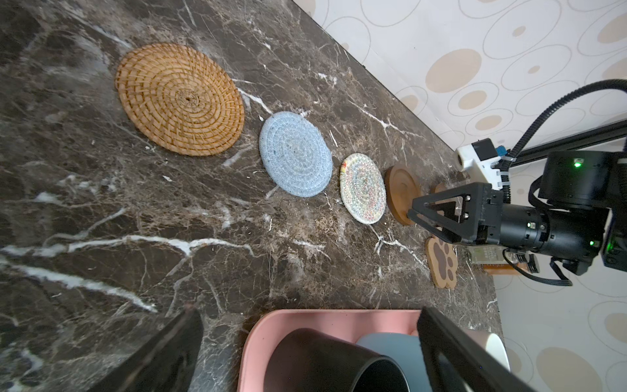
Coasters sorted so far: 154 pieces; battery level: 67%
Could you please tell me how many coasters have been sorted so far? 154 pieces
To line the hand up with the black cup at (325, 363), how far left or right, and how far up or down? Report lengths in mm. right: 13, then down: 91
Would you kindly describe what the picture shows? The picture shows a dark, white-veined tabletop with several round mats or coasters and a paw-print one, a pink container holding cup-like items at the bottom, and a black robotic arm with a gripper on the right.
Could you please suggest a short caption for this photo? A robot arm reaches over a dark marbled table set with a row of coasters and a pink bin.
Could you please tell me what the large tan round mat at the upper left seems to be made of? It seems to be made of woven natural fibre, such as straw or rattan.
